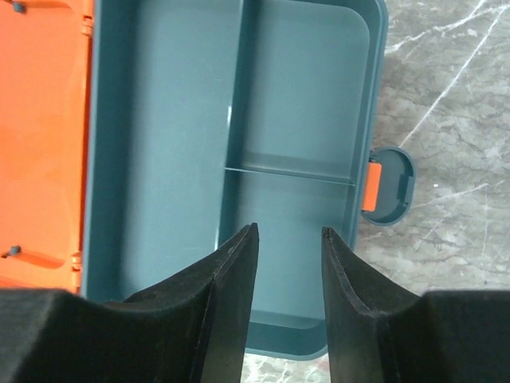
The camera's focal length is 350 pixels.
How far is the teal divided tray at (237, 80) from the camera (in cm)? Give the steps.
Physical size ~ 19.0 cm
Opposite edges: (88, 168), (412, 182)
Apparent size = sqrt((412 - 88)**2 + (182 - 168)**2) = 324 px
Depth = focal length * physical size / apparent size = 350 * 19.0 / 324 = 20.5 cm
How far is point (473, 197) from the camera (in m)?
0.32
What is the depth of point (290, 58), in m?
0.21
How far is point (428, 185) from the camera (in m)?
0.32
